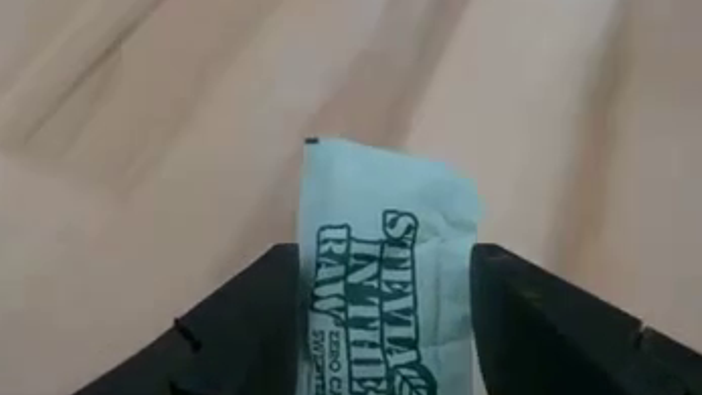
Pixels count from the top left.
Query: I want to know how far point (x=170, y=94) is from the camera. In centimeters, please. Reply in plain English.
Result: From the viewpoint of this photo, point (x=170, y=94) is 14.9 centimetres away.
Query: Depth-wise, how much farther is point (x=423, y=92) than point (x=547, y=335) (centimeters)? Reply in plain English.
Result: Relative to the camera, point (x=423, y=92) is deeper than point (x=547, y=335) by 8.6 centimetres.
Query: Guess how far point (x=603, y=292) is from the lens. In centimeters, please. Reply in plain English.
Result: Point (x=603, y=292) appears at a camera distance of 14.5 centimetres.
